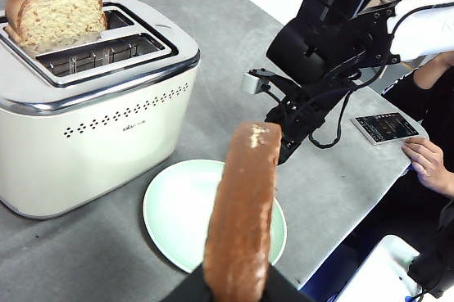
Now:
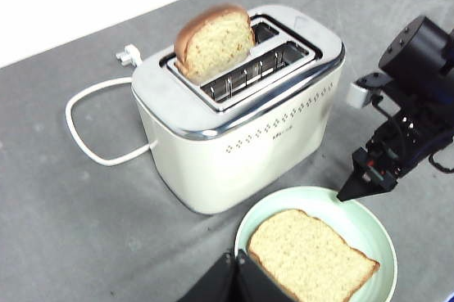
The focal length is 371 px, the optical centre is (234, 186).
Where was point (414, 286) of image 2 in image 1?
hidden
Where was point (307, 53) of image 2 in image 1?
[163, 48]
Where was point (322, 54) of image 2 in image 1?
[178, 52]
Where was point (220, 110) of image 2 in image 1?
[60, 85]
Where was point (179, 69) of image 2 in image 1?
[10, 35]
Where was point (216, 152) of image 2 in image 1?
[52, 133]
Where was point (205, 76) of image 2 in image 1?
[43, 50]
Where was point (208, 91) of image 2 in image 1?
[46, 65]
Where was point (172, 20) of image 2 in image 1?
hidden
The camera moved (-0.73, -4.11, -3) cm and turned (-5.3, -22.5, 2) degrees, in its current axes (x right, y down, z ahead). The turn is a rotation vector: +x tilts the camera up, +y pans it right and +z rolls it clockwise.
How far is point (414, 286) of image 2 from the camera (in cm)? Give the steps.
Match in image 1: hidden, so can't triangulate
Estimated depth: about 46.8 cm
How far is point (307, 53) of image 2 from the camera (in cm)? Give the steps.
Match in image 1: (163, 48)
Lens distortion: small
With the camera's turn undone = (163, 48) rotated by (5.3, 22.5, -2) degrees = (305, 7)
Parallax in y = 7 - 53 = -46 px
Pixels from centre = 7 - 186 = -179 px
Depth = (focal length * move down - pixels from centre * move ahead) / parallax = (371 * (-4.11) - (-179) * (-3)) / (-46) = (-1524.81 - 537) / (-46) = -2061.81 / (-46) = 44.8 cm
